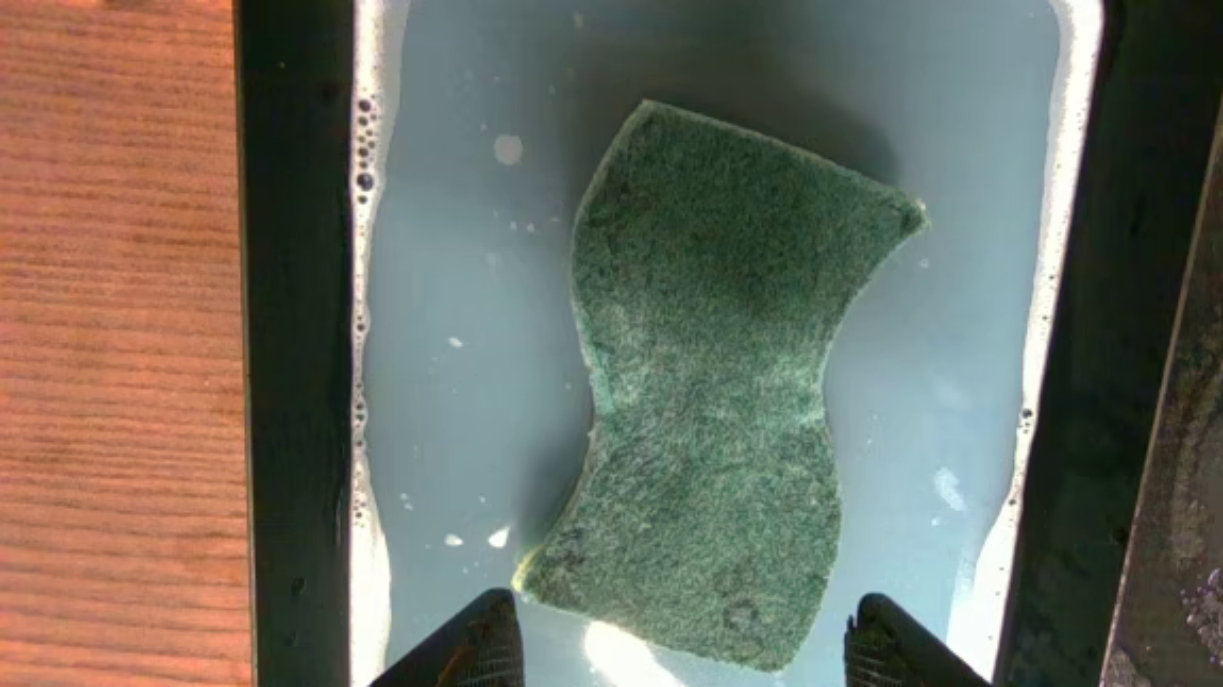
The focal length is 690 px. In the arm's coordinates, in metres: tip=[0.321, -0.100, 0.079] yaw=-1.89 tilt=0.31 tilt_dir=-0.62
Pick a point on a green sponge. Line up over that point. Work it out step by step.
Green sponge: pixel (711, 405)
Going straight down, the gripper lands at: (657, 494)
Error right in the picture: about 0.011 m
Error up in the picture: about 0.020 m
Picture right, in the arm's axes = (cos(yaw), sin(yaw)) = (cos(-1.89), sin(-1.89)) = (-0.314, -0.949)
Picture up, in the arm's axes = (-sin(yaw), cos(yaw)) = (0.949, -0.314)
Move = error right * picture right + error up * picture up = 0.011 * (-0.314, -0.949) + 0.020 * (0.949, -0.314) = (0.016, -0.017) m
Goal = tip + move = (0.321, -0.100) + (0.016, -0.017) = (0.337, -0.117) m
Distance to move = sqrt(0.016^2 + (-0.017)^2) = 0.023 m
Already lined up (within 0.02 m)? 0.023 >= 0.02, so no
